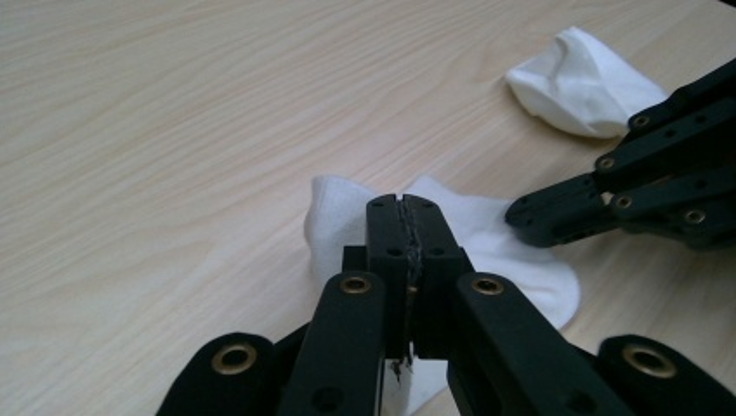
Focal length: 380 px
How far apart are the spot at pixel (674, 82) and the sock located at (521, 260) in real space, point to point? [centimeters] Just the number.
22.3

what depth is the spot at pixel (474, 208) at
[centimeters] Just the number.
19.4

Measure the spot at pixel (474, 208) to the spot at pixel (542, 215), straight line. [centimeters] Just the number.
3.5

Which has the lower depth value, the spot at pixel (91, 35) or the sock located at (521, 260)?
sock located at (521, 260)

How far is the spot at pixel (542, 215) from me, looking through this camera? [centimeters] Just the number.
16.9

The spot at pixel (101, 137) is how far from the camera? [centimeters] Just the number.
20.7

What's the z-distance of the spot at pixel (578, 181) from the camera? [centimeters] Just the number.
16.7

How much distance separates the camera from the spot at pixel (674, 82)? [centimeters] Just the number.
28.2

